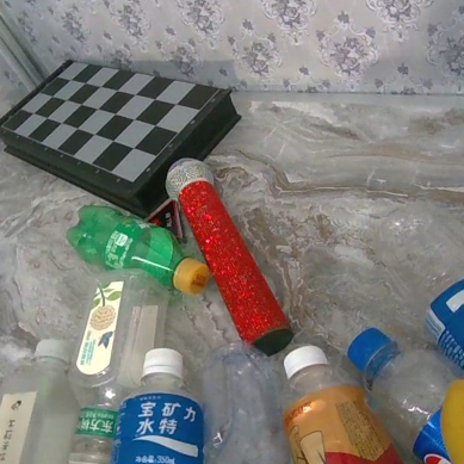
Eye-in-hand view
For the white screw cap at column 49, row 348 to end up at the blue-capped bottle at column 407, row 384, does it shift right or left?
Right
Determine whether a 60 cm forward translation of the gripper leaves the fingertips short of the point level with the white screw cap at column 49, row 348.
No
